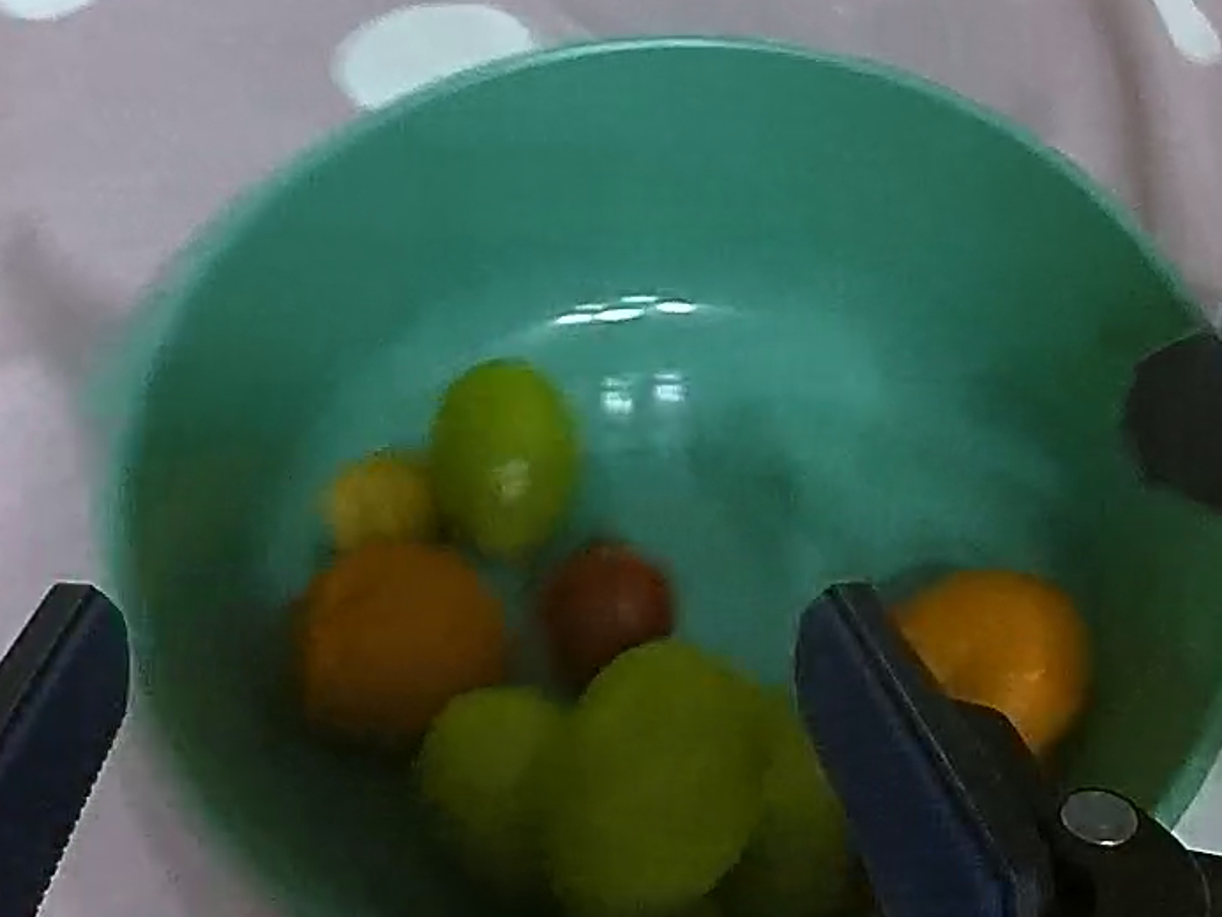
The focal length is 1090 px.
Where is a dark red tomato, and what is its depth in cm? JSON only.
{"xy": [606, 599], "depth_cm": 21.1}
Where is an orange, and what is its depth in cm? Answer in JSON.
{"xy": [1000, 658], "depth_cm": 17.3}
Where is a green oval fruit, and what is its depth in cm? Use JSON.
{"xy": [509, 454], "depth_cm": 23.1}
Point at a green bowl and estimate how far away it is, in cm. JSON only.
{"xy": [656, 145], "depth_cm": 25.1}
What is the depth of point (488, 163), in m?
0.246
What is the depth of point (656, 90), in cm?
24.4
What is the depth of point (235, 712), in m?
0.183
